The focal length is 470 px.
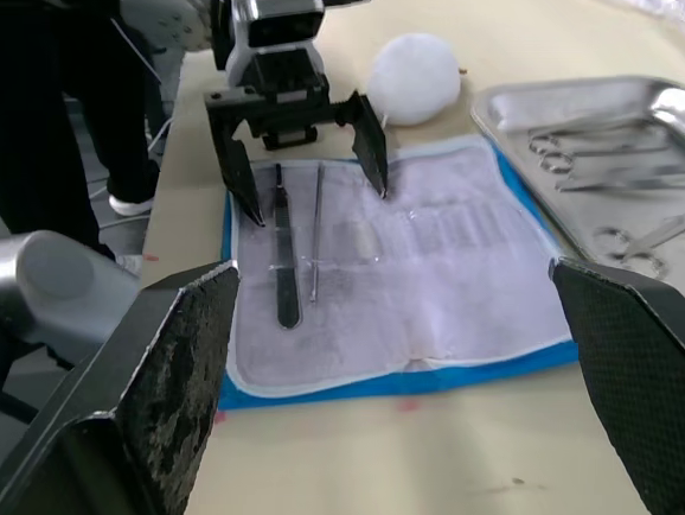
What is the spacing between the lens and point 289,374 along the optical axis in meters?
0.21

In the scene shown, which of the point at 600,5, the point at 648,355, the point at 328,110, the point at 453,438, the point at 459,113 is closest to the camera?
the point at 648,355

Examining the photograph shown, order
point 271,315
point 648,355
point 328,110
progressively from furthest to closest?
point 328,110 > point 271,315 > point 648,355

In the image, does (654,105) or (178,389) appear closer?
(178,389)

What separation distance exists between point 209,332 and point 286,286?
0.515 feet

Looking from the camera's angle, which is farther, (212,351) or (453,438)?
(453,438)

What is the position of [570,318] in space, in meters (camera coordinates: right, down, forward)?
(0.047, 0.012, 0.094)

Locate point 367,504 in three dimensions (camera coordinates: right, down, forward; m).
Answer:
(0.010, 0.093, 0.177)

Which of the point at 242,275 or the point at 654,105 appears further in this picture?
the point at 654,105

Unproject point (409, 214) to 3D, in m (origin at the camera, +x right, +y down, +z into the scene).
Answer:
(0.041, -0.027, 0.283)

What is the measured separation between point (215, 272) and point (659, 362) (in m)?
0.07

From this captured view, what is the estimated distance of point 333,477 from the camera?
0.18 metres

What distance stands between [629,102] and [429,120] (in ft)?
0.55

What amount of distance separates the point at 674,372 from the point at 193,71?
0.41 meters

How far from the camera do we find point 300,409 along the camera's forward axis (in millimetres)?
199

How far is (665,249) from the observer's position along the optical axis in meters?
0.28

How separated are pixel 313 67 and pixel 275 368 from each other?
0.564 ft

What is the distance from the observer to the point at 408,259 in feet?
0.85

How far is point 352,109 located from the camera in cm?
29.8

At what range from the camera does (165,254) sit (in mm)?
258

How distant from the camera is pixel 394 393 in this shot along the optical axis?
20.6cm

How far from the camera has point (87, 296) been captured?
15.21 inches

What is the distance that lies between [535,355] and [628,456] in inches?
5.93
